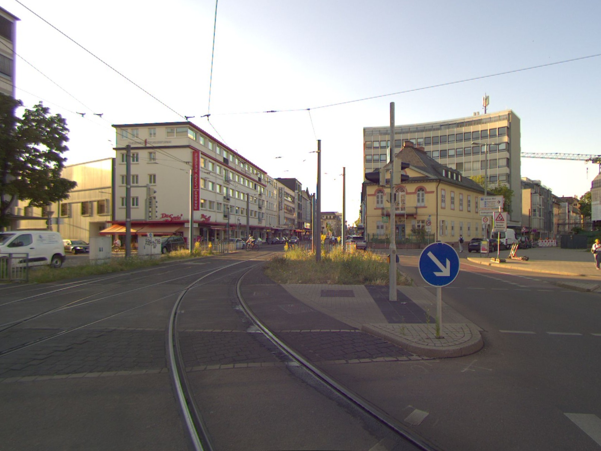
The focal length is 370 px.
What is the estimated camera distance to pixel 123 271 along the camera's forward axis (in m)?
16.2

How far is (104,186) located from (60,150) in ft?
80.3

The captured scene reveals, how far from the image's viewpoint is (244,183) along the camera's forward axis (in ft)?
238

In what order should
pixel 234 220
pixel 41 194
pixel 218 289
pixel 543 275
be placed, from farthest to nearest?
pixel 234 220, pixel 41 194, pixel 543 275, pixel 218 289

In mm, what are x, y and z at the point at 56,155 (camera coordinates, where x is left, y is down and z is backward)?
(17798, -4903, -27718)

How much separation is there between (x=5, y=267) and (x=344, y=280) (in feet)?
39.2

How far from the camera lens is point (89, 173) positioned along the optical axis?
57.6m

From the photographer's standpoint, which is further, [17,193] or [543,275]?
[17,193]

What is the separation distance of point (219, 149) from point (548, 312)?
57763mm

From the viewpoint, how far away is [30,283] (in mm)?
12100

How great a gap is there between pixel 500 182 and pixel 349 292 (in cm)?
8072

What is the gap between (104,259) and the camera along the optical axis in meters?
19.3

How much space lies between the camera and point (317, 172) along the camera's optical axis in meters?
19.8

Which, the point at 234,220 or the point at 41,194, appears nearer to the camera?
the point at 41,194

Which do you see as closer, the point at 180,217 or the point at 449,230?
the point at 180,217

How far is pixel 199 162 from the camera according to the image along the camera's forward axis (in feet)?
161

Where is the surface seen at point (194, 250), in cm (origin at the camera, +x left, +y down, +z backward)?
(810, 184, -2866)

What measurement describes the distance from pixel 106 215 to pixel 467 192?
5385 cm

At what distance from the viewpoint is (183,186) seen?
48.5 metres

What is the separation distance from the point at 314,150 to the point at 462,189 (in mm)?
44928

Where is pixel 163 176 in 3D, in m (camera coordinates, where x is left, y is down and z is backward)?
(17.83, -6.15, -49.06)

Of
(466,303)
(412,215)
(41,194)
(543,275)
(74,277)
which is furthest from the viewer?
(412,215)

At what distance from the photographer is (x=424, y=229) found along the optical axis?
1742 inches
